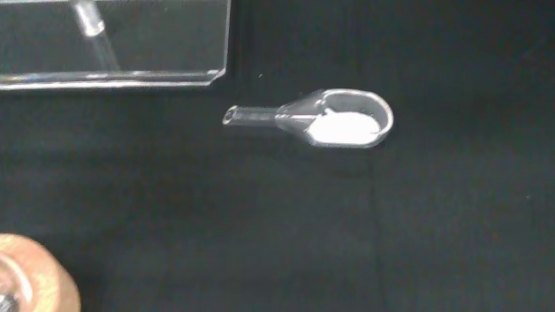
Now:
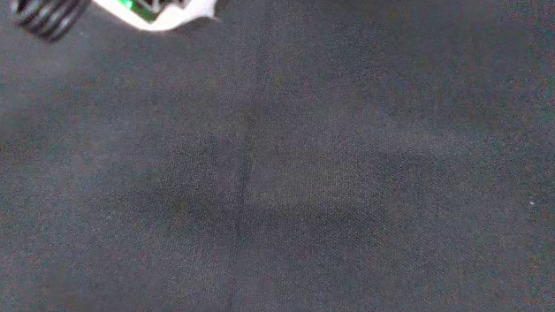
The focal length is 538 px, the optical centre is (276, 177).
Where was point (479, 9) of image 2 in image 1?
[485, 85]
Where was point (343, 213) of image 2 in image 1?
[429, 207]
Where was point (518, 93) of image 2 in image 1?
[514, 134]
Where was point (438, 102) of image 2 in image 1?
[471, 142]
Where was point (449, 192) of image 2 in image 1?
[484, 192]
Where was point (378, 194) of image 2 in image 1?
[446, 196]
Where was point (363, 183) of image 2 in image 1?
[437, 190]
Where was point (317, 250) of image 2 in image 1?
[419, 228]
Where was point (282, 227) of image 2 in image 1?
[397, 217]
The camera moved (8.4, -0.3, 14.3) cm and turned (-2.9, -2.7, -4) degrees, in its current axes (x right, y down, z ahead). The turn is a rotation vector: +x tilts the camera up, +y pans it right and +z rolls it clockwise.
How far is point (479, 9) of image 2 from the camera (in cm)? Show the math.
In image 1: (485, 85)
Lens distortion: small
Without the rotation = (485, 85) rotated by (2.9, 2.7, 4) degrees = (524, 71)
Parallax in y = 71 − 9 = 62 px
Pixels from centre = 71 − 177 = -106 px
Depth = (focal length × move down − pixels from centre × move ahead) ÷ parallax = (538 × (-0.3) − (-106) × 14.3) ÷ 62 = (-161.4 − (-1515.8)) ÷ 62 = 1354.4 ÷ 62 = 21.8 cm
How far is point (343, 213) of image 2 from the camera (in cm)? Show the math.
In image 1: (429, 207)
Lens distortion: small
Without the rotation = (429, 207) rotated by (2.9, 2.7, 4) degrees = (455, 192)
Parallax in x = 455 − 343 = 112 px
Pixels from centre = 455 − 276 = 179 px
Depth = (focal length × move right − pixels from centre × move ahead) ÷ parallax = (538 × 8.4 − 179 × 14.3) ÷ 112 = (4519.2 − 2559.7) ÷ 112 = 1959.5 ÷ 112 = 17.5 cm
